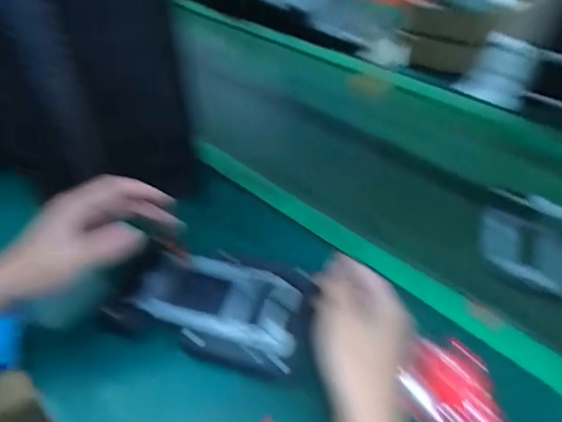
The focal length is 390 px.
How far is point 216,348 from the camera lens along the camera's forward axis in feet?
1.103

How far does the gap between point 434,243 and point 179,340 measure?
0.314 meters

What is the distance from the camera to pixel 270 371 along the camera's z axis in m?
0.327

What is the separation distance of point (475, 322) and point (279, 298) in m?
0.193

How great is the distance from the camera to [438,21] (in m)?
0.842

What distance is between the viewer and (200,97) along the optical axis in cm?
83.2

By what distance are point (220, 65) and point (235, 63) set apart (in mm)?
33

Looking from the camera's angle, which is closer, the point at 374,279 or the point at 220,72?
the point at 374,279

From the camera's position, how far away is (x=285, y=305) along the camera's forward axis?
0.370m

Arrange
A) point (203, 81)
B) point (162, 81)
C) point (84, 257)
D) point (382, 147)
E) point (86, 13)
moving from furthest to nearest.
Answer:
point (203, 81) → point (162, 81) → point (382, 147) → point (86, 13) → point (84, 257)

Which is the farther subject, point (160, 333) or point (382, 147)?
point (382, 147)

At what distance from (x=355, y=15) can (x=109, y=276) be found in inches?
32.68

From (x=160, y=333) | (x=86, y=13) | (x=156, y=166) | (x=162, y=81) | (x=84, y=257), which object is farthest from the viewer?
(x=162, y=81)

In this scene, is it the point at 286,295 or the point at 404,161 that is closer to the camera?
the point at 286,295

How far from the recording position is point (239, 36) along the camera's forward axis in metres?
0.946

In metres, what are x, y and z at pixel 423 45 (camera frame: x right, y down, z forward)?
(0.276, -0.323, 0.774)

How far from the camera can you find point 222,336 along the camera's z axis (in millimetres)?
342

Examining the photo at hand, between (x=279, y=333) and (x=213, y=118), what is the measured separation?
2.078 feet

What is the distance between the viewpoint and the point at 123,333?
1.178 ft

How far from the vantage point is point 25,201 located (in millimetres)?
574

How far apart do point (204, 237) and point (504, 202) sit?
38.1 cm

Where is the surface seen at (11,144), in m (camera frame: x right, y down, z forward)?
(-0.343, -0.085, 0.474)

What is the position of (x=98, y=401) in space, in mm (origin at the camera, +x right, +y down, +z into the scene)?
(-169, 175, 344)
